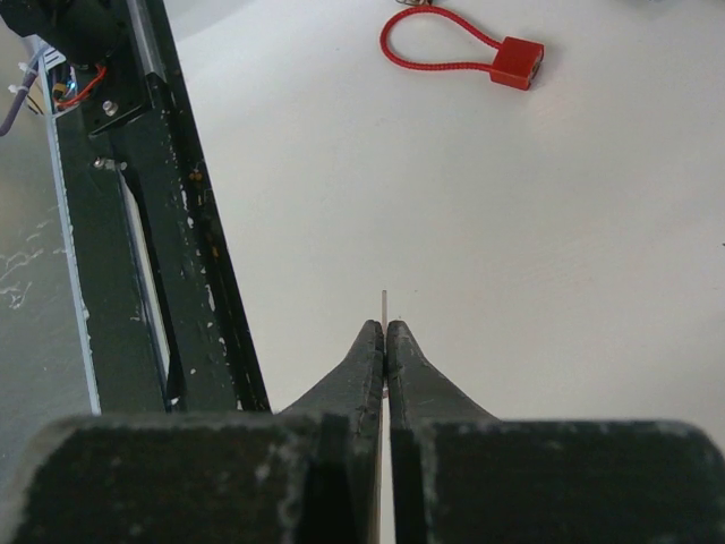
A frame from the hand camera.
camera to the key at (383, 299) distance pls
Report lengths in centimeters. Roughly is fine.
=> 37 cm.
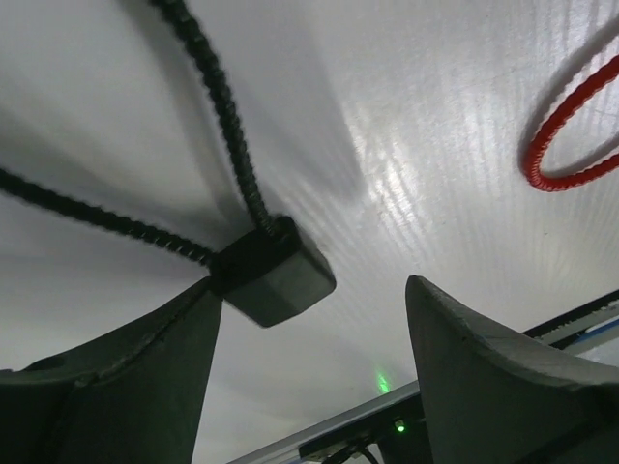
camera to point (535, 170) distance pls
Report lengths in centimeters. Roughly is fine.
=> 16 cm.
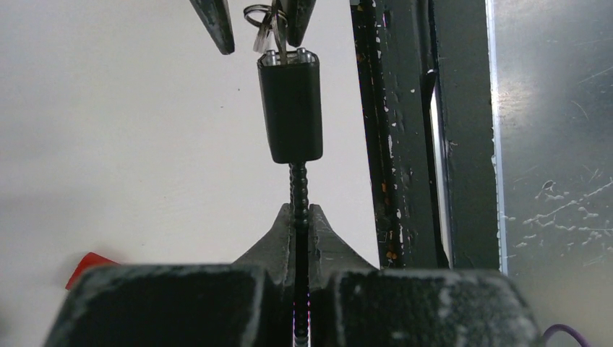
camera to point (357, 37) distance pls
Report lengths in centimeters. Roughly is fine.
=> 30 cm.
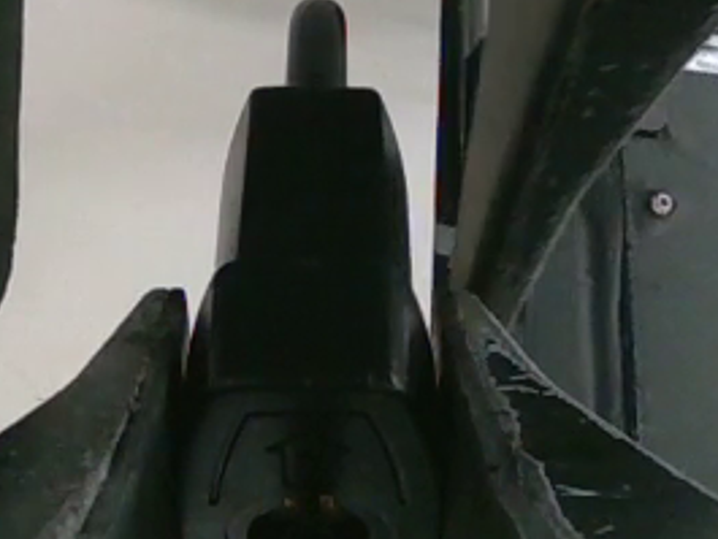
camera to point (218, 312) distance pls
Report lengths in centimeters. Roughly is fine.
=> 12 cm.
